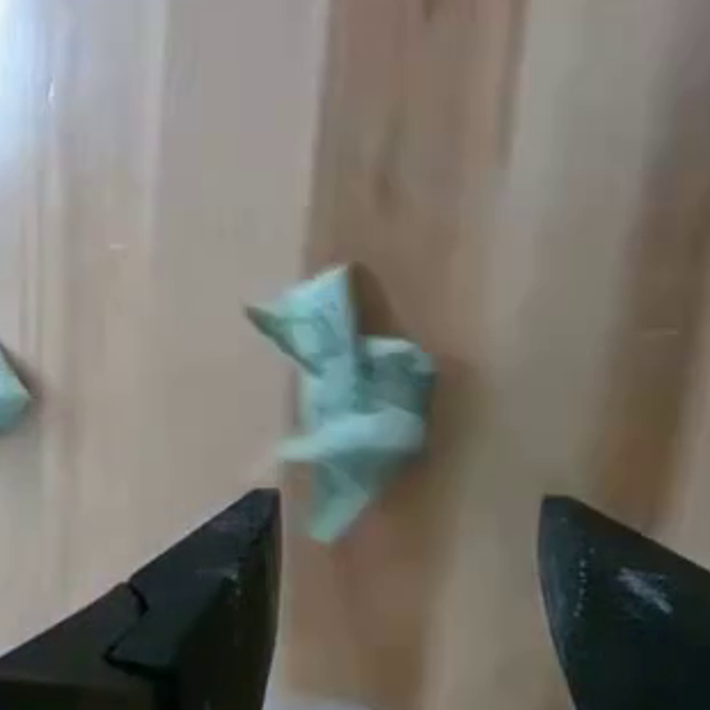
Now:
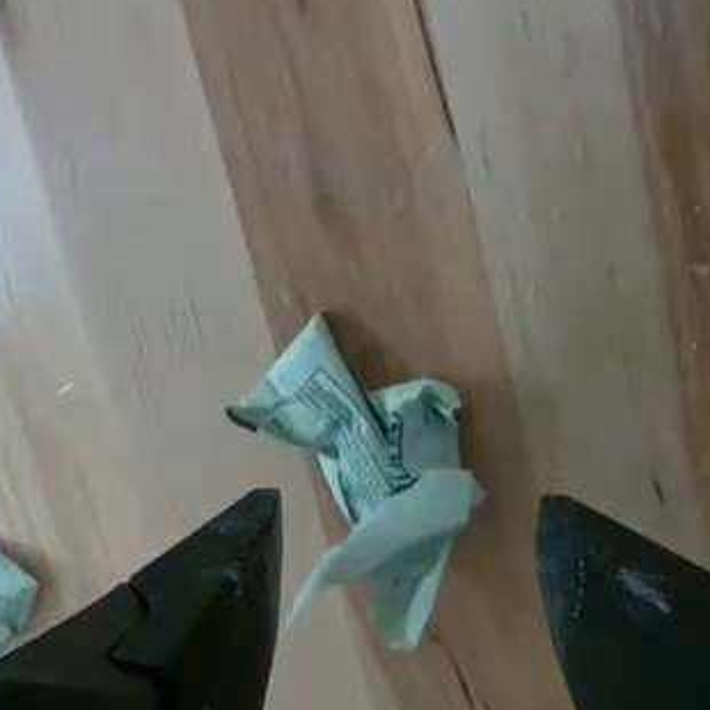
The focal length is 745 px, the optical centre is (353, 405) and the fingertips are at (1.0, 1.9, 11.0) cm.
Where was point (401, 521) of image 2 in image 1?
[355, 437]
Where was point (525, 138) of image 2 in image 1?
[557, 188]
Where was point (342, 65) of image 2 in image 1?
[440, 76]
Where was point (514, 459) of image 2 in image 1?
[458, 425]
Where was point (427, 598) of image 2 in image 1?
[352, 507]
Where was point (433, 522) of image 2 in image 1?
[379, 447]
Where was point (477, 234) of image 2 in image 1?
[492, 247]
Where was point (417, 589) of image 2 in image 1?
[340, 496]
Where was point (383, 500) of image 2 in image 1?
[345, 419]
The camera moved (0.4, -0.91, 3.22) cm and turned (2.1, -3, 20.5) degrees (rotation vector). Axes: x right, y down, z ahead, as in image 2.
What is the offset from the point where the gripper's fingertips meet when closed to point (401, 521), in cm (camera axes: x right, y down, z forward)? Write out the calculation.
Same point in image 1: (355, 437)
Lens distortion: small
With the camera's turn undone = (355, 437) rotated by (-2.1, 3, -20.5) degrees = (409, 454)
Shift in y = 454 - 521 = -67 px
Pixels from centre = 454 - 405 = 49 px
Depth = (focal length × move down - pixels from centre × move ahead) / shift = (745 × (-0.91) - 49 × 3.22) / (-67) = (-677.95 - 157.78) / (-67) = -835.73 / (-67) = 12.5 cm
Right of the camera = (x - centre x) × depth / focal length = (401 - 353) × 12.5 / 745 = 0.8 cm
Down from the camera = (y - centre y) × depth / focal length = (521 - 405) × 12.5 / 745 = 1.9 cm
From the fingertips = (right, down, depth) - fingertips = (0.8, 1.9, 12.5) - (1.0, 1.9, 11.0) = (-0.2, 0.0, 1.5) cm
Is that point where the fingertips would close? maybe
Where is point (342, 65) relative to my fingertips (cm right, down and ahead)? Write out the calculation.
Same point in image 1: (440, 76)
Lens distortion: small
With the camera's turn undone = (440, 76) rotated by (-2.1, 3, -20.5) degrees = (362, 90)
Shift in y = 90 - 65 = 25 px
Pixels from centre = 90 - 405 = -315 px
Depth = (focal length × move down - pixels from centre × move ahead) / shift = (745 × (-0.91) - (-315) × 3.22) / 25 = (-677.95 - (-1014.3)) / 25 = 336.35 / 25 = 13.5 cm
Right of the camera = (x - centre x) × depth / focal length = (342 - 353) × 13.5 / 745 = -0.2 cm
Down from the camera = (y - centre y) × depth / focal length = (65 - 405) × 13.5 / 745 = -6.2 cm
From the fingertips = (right, down, depth) - fingertips = (-0.2, -6.2, 13.5) - (1.0, 1.9, 11.0) = (-1.2, -8.1, 2.5) cm
Is that point where the fingertips would close? no
